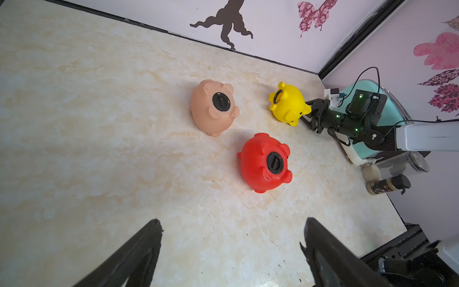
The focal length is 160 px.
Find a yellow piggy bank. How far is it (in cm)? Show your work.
Location: (289, 107)
Edges: (276, 92), (300, 117)
Size in the image = √((300 - 276)² + (117 - 92)²) = 35 px
True size ≈ 9.8 cm
Depth = focal length × true size / size in the image = 160 × 9.8 / 35 = 44.8 cm
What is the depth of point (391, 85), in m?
0.662
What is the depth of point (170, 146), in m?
0.357
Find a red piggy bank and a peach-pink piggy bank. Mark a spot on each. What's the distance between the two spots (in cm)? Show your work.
Red piggy bank: at (263, 156), depth ≈ 32.1 cm
Peach-pink piggy bank: at (214, 110), depth ≈ 33.3 cm
Gap across the image ≈ 13.3 cm
Depth gap = 33.3 - 32.1 = 1.2 cm
Distance = √(gap across the image² + depth gap²) = √(13.3² + 1.2²) = 13.4 cm
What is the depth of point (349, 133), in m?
0.456
